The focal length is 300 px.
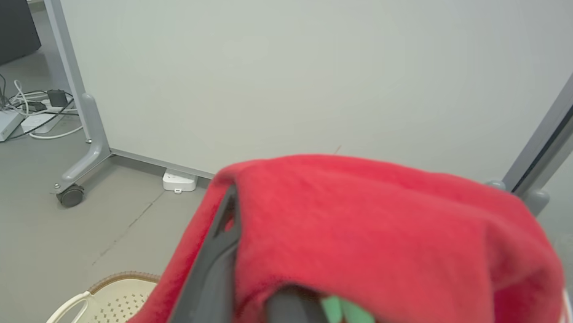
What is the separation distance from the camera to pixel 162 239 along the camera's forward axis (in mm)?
683

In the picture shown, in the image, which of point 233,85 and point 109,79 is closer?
point 233,85

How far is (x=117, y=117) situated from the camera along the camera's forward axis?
2.460ft

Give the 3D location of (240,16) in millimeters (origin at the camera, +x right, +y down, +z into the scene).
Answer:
(-85, -261, 547)

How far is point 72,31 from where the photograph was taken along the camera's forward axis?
63.9cm

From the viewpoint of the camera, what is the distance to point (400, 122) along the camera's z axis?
58.8cm

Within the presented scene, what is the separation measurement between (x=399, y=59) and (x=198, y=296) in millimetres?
549

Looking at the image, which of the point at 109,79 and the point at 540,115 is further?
the point at 109,79

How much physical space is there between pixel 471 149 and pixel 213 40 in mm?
525

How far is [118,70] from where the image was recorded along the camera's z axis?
2.193 feet

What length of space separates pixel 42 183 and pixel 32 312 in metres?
0.42

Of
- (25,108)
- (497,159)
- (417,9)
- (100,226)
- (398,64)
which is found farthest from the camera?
(25,108)

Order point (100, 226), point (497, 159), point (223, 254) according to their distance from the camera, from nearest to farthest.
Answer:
point (223, 254) < point (497, 159) < point (100, 226)

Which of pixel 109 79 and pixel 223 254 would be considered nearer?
pixel 223 254

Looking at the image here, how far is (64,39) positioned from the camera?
2.124 ft

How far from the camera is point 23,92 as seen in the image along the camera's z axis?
1159 millimetres

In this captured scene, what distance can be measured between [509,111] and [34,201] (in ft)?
3.53

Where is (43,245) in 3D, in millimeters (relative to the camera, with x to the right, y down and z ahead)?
(-564, 195, 620)

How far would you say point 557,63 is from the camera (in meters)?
0.48

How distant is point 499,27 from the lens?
0.47m

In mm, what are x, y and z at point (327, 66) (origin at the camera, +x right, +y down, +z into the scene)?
(73, -170, 561)

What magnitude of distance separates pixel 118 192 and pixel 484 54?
2.833 ft

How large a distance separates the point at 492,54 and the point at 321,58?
0.864 feet
